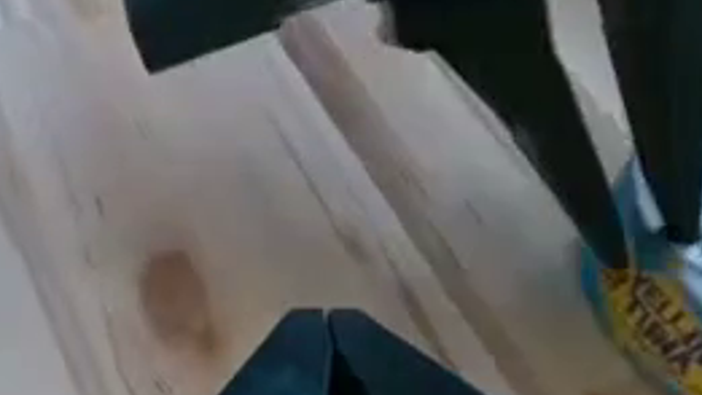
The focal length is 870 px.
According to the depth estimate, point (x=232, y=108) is 25.0 cm from the camera.
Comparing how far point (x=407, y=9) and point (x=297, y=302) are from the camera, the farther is point (x=297, y=302).
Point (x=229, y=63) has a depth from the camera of 26.1 cm.
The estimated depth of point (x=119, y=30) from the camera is 26.0 cm.
